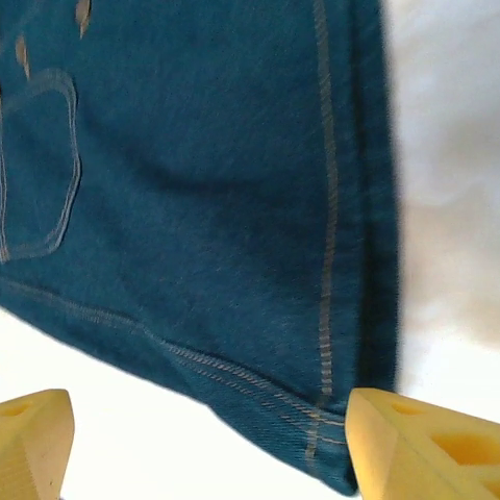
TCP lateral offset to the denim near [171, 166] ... left 1.9 centimetres
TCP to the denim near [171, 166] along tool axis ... 14.7 centimetres
